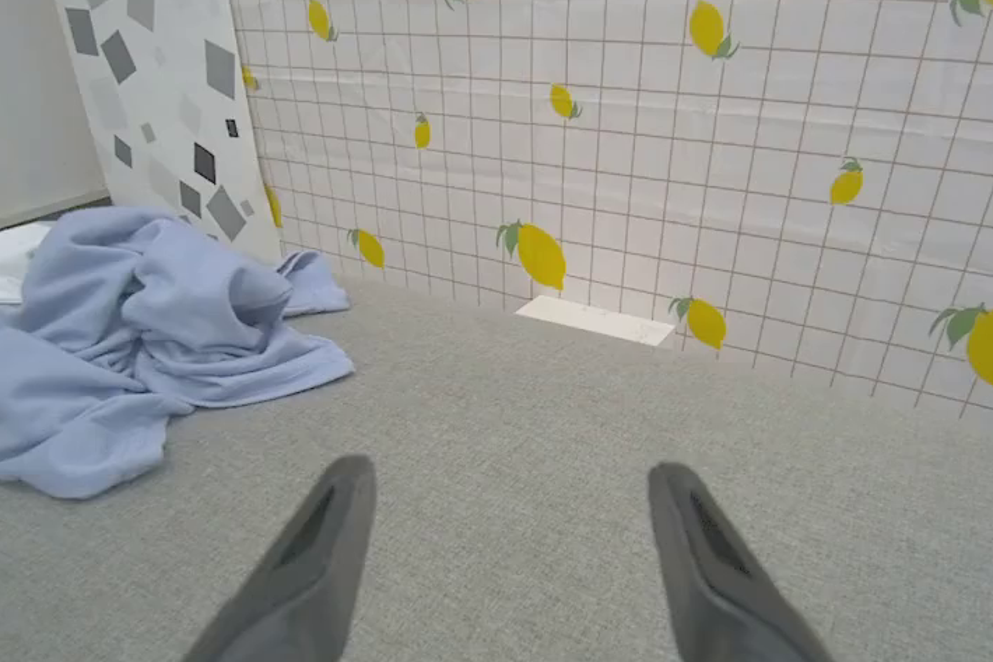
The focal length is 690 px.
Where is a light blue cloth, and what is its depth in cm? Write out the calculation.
Pixel: (143, 336)
Endpoints: (71, 213), (169, 417)
Size in the image = √((169 − 71)² + (417 − 213)²) = 226 px
True size ≈ 12.0 cm
Depth = focal length × true size / size in the image = 690 × 12.0 / 226 = 36.6 cm
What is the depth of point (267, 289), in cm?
35.0
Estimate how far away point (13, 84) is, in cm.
163.3
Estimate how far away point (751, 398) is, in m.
0.368
